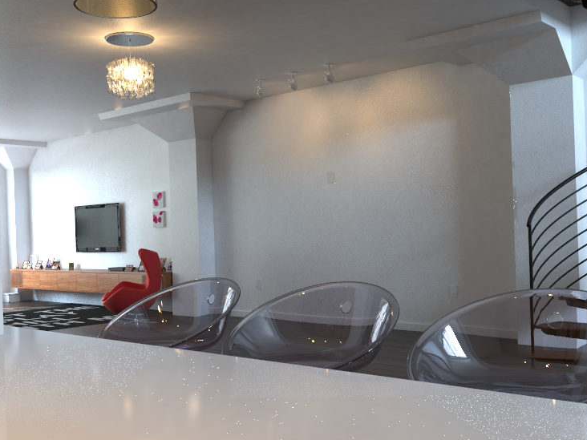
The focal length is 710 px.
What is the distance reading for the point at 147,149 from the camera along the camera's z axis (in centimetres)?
1125

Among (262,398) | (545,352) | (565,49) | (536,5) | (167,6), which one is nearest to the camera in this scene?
(262,398)

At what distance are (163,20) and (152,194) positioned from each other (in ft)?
17.8

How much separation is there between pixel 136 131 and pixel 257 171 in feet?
9.12

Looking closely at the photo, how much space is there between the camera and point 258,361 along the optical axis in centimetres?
177

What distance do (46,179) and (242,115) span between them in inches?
205

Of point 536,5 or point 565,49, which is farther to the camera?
point 565,49

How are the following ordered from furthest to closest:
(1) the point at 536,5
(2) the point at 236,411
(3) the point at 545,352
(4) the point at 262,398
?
(1) the point at 536,5, (3) the point at 545,352, (4) the point at 262,398, (2) the point at 236,411

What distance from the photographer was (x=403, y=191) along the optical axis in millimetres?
8209

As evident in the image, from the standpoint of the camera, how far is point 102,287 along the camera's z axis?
37.1 feet

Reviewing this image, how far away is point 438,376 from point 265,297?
26.1 ft

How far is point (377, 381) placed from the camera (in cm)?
150

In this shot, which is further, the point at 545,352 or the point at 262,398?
the point at 545,352

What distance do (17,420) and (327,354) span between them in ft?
3.66

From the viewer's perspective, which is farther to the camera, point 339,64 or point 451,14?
point 339,64

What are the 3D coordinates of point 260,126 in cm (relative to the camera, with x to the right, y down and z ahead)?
(-45, -127, 966)

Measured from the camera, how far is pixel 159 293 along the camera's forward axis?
2.69 meters

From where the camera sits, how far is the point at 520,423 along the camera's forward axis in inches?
45.7

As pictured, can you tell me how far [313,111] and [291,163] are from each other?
0.74m

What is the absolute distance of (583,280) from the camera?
675 cm

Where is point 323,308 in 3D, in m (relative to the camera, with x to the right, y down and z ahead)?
(0.10, 0.28, 2.26)

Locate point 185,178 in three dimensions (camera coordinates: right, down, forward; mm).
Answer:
(-1555, -601, 10201)

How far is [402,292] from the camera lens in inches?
324
